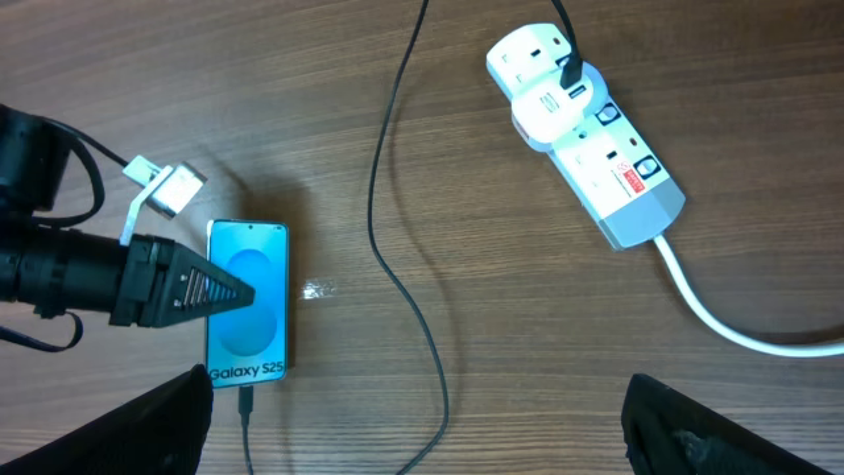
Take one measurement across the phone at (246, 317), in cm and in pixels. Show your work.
Physical size ≈ 14.2 cm
Edge pixels: (246, 385), (248, 222)
Apparent size = √((248 − 246)² + (385 − 222)²) = 163 px
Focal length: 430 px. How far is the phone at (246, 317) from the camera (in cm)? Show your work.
Distance from the camera = focal length × physical size / apparent size = 430 × 14.2 / 163 = 37.5 cm
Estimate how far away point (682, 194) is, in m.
0.338
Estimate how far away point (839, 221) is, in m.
0.331
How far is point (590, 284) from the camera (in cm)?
36.2
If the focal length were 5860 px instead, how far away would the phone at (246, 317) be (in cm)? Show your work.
Distance from the camera = focal length × physical size / apparent size = 5860 × 14.2 / 163 = 510.5 cm
